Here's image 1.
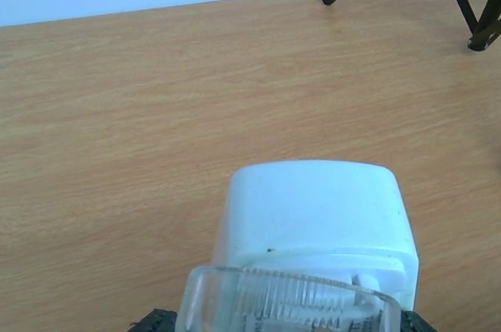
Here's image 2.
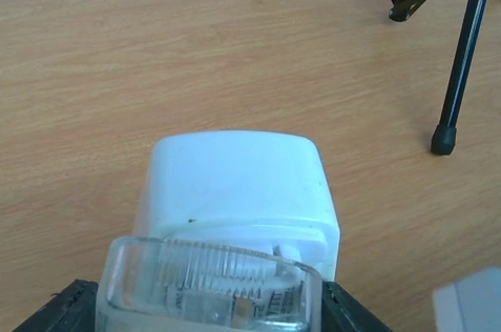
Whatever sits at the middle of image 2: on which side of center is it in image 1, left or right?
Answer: right
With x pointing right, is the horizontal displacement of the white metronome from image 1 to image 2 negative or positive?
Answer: negative
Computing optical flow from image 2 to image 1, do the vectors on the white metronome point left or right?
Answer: right
